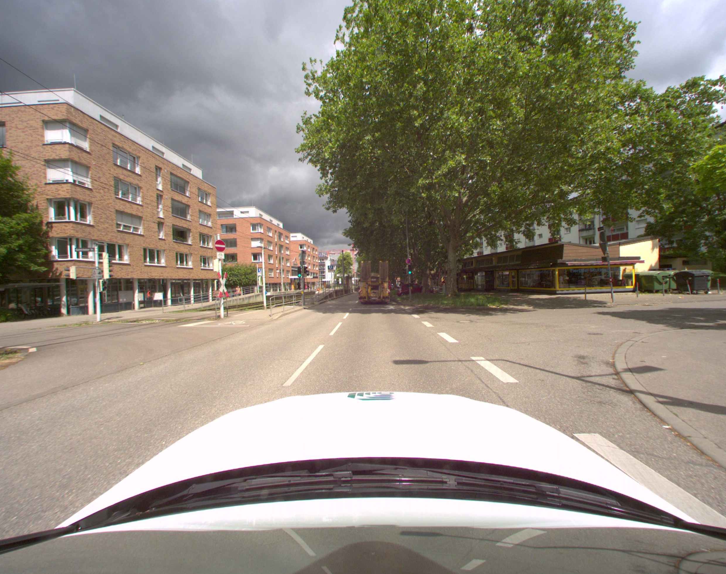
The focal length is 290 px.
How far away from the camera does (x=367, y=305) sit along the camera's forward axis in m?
21.9

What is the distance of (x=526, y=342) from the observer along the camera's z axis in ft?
23.3

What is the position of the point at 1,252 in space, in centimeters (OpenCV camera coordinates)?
(-1994, -191, 1602)

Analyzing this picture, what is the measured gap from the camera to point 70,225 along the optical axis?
2074cm

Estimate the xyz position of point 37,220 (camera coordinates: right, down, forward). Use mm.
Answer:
(-21092, -4275, 18777)

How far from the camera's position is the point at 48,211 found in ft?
67.2

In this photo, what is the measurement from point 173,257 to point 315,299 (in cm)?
1655

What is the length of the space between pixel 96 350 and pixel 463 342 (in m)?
9.39

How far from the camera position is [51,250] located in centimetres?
2111

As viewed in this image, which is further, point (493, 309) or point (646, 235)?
point (646, 235)

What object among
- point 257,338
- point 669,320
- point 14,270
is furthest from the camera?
point 14,270

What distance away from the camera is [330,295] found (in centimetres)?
3292

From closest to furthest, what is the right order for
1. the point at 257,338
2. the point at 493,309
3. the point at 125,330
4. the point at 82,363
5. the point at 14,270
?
the point at 82,363
the point at 257,338
the point at 125,330
the point at 493,309
the point at 14,270

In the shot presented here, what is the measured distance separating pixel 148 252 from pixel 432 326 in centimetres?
2953

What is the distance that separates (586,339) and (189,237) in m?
37.9

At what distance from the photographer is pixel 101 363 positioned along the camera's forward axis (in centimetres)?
592

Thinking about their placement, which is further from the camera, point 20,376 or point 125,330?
point 125,330

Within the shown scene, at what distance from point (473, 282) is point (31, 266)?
126 feet

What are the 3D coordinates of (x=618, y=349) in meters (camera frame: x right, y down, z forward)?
(5.38, 1.28, 5.94)

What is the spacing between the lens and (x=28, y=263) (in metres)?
18.1

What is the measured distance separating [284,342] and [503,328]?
6.85 meters

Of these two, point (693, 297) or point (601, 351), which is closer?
point (601, 351)

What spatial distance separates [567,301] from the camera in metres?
17.0
